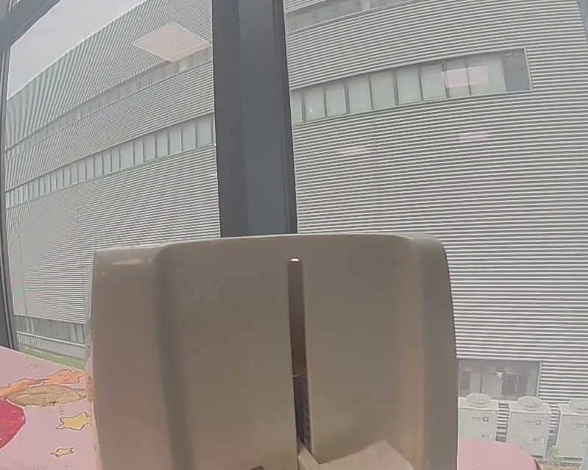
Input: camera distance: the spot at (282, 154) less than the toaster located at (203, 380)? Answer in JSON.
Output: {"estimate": false}
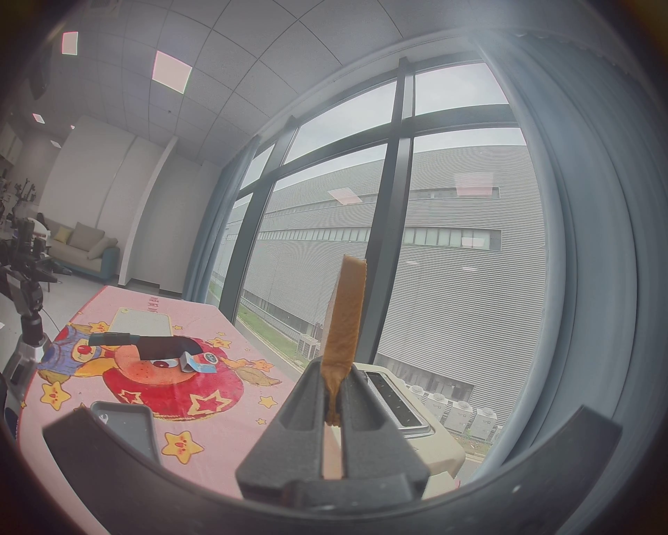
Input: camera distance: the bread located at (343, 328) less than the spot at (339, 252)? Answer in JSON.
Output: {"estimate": true}
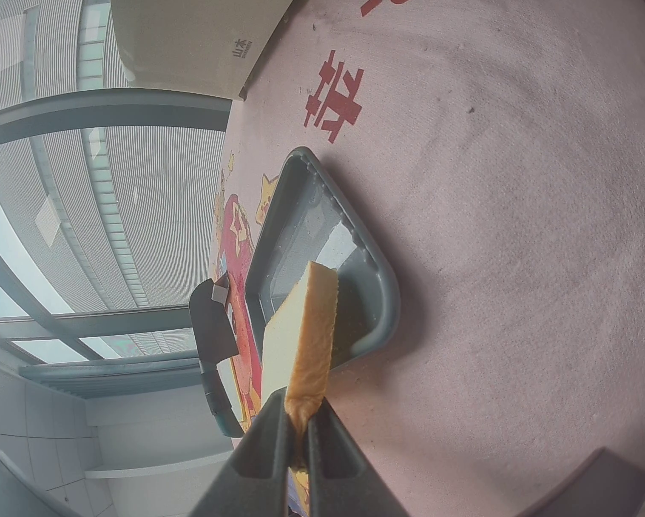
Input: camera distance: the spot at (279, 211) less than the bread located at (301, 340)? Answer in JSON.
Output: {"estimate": false}
